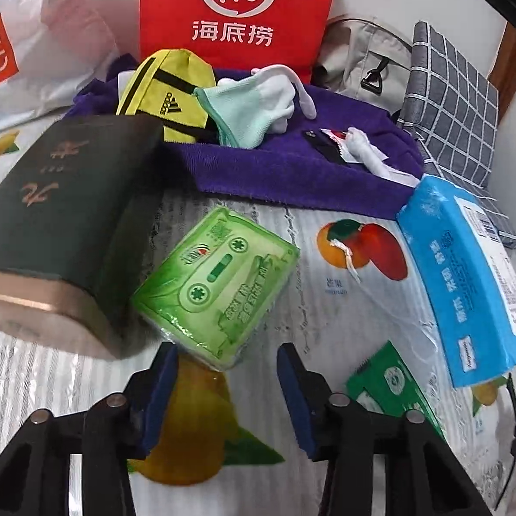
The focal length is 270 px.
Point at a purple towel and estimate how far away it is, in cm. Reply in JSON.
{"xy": [283, 171], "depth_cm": 16.2}
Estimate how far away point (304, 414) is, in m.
0.075
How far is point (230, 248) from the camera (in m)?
0.130
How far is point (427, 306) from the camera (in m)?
0.163
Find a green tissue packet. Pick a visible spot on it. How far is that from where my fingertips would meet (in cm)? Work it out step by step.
Where the fingertips would meet: pixel (226, 351), depth ≈ 13.1 cm
Green tissue packet: pixel (208, 296), depth ≈ 11.7 cm
Forward = object depth - fingertip depth = 11.7 - 13.1 = -1.4 cm
Right of the fingertips ≈ -0.8 cm
Down from the fingertips ≈ -2.8 cm
Straight-line distance = √(forward² + right² + down²) = √((-1.4)² + (-0.8)² + (-2.8)²) = 3.2 cm
